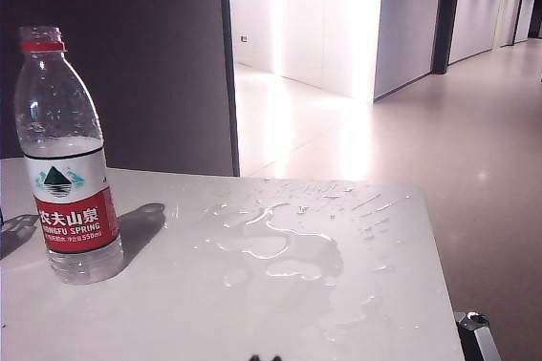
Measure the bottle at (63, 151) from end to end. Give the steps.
Physical size ≈ 22.7 cm
Opposite edges: (33, 27), (96, 281)
Size in the image = √((96 - 33)² + (281 - 27)²) = 262 px
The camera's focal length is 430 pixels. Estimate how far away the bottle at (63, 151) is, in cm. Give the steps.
Depth = focal length × physical size / size in the image = 430 × 22.7 / 262 = 37.3 cm
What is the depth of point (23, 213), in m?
0.565
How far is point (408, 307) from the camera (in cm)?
39.1
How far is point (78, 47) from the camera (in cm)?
162.7
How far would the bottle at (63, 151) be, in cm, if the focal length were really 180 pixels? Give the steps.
Depth = focal length × physical size / size in the image = 180 × 22.7 / 262 = 15.6 cm
